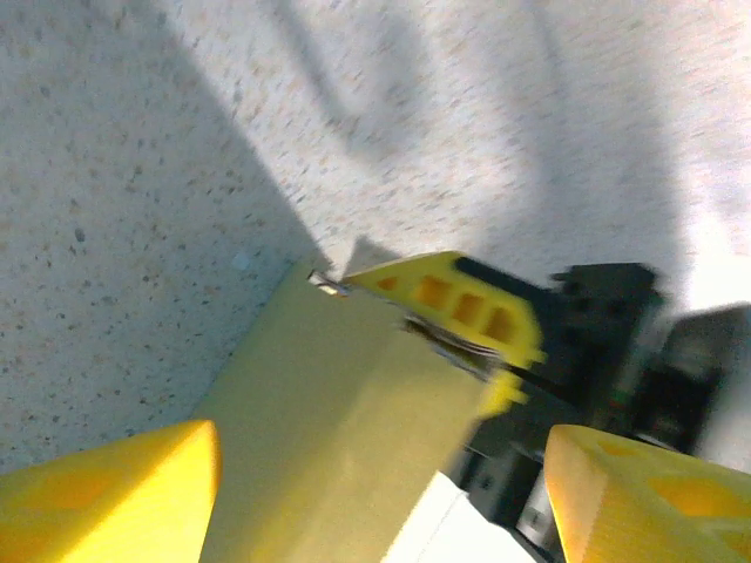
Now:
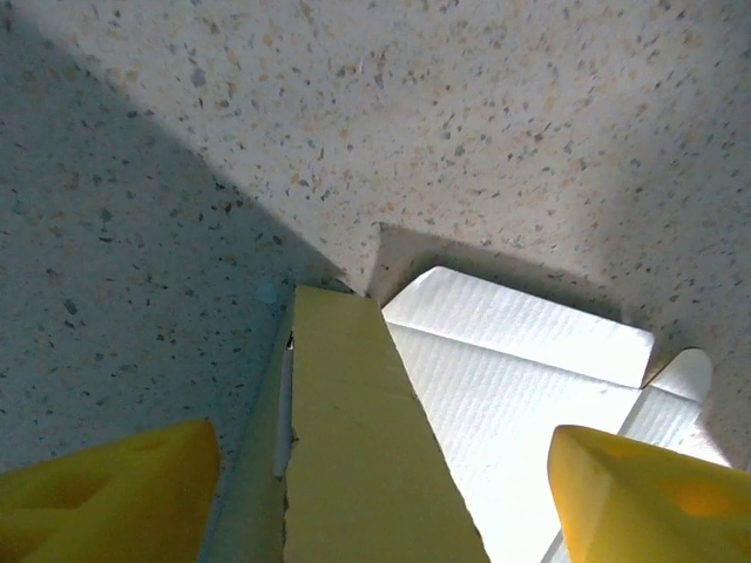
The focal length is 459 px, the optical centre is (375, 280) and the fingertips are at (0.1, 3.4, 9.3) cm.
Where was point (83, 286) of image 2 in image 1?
[97, 221]
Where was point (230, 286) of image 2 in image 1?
[214, 249]
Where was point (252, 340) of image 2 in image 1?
[219, 297]
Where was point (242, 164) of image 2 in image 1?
[251, 161]
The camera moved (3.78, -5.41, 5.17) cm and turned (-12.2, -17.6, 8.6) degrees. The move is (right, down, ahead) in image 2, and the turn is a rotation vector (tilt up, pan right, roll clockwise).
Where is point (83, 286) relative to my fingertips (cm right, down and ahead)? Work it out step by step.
Same point in image 1: (97, 221)
Lens distortion: small
Corrected for the turn = (97, 221) rotated by (12.2, 17.6, -8.6) degrees = (245, 161)
Parallax in x = 245 − 83 = 162 px
Pixels from centre = 245 − 375 = -130 px
Depth = (focal length × move right − pixels from centre × move ahead) ÷ parallax = (459 × 3.78 − (-130) × 5.17) ÷ 162 = (1735.02 − (-672.1)) ÷ 162 = 2407.12 ÷ 162 = 14.9 cm
Right of the camera = (x − centre x) × depth ÷ focal length = (83 − 375) × 14.9 ÷ 459 = -9.5 cm
Down from the camera = (y − centre y) × depth ÷ focal length = (286 − 280) × 14.9 ÷ 459 = 0.2 cm
Offset = (right, down, depth) − fingertips = (-9.5, 0.2, 14.9) − (0.1, 3.4, 9.3) = (-9.6, -3.2, 5.6) cm
Would the fingertips close on that exact spot? no
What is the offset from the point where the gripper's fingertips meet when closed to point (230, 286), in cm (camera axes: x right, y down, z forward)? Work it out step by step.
Same point in image 1: (214, 249)
Lens distortion: small
Corrected for the turn = (214, 249) rotated by (12.2, 17.6, -8.6) degrees = (349, 166)
Parallax in y = 166 − 286 = -120 px
Pixels from centre = 166 − 280 = -114 px
Depth = (focal length × move down − pixels from centre × move ahead) ÷ parallax = (459 × (-5.41) − (-114) × 5.17) ÷ (-120) = (-2483.19 − (-589.38)) ÷ (-120) = -1893.81 ÷ (-120) = 15.8 cm
Right of the camera = (x − centre x) × depth ÷ focal length = (230 − 375) × 15.8 ÷ 459 = -5.0 cm
Down from the camera = (y − centre y) × depth ÷ focal length = (286 − 280) × 15.8 ÷ 459 = 0.2 cm
Offset = (right, down, depth) − fingertips = (-5.0, 0.2, 15.8) − (0.1, 3.4, 9.3) = (-5.1, -3.2, 6.5) cm
Would the fingertips close on that exact spot? no
